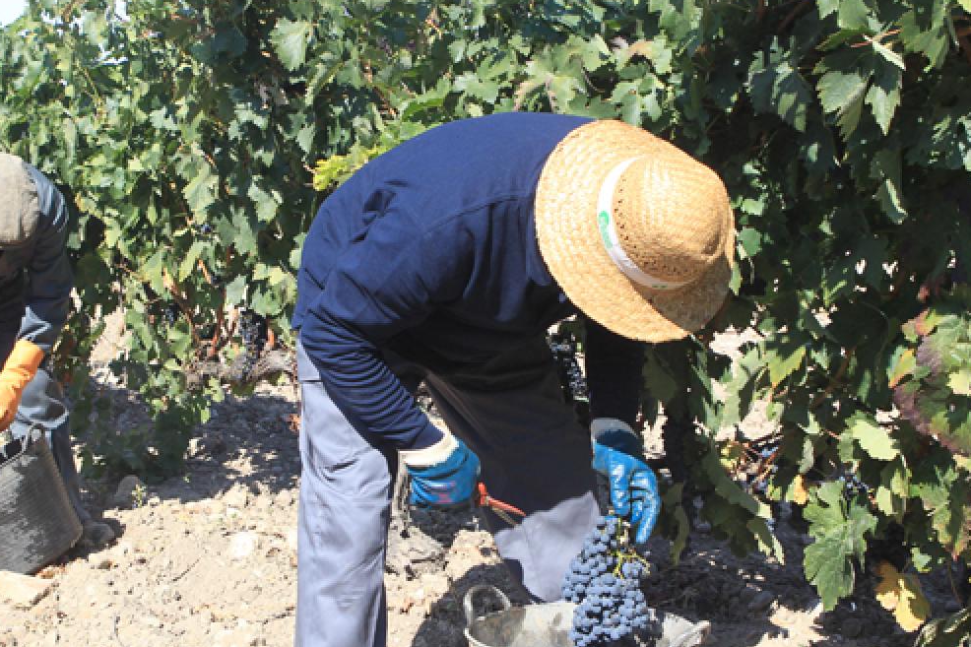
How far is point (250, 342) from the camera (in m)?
4.547
